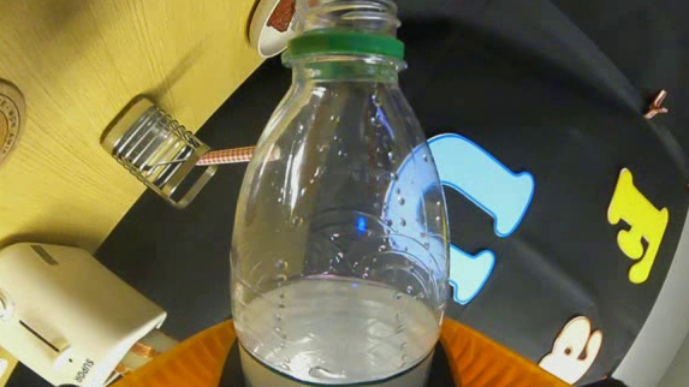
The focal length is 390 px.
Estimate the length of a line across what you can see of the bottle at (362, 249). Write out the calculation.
Physical span ≈ 5.7 cm
Edges: (231, 249), (447, 249)
Span in the image = 447 − 231 = 216 px
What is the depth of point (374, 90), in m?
0.096
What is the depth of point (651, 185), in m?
0.988
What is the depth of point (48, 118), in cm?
25.2
